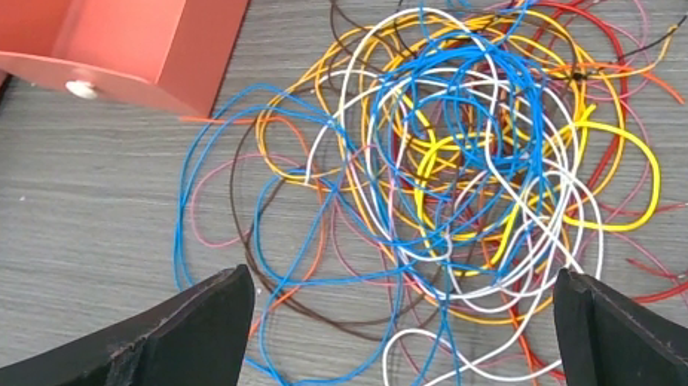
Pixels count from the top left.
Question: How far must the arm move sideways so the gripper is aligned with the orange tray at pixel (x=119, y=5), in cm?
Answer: That's 24.1 centimeters to the left.

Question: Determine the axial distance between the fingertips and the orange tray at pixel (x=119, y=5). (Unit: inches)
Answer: It's 14.0 inches.

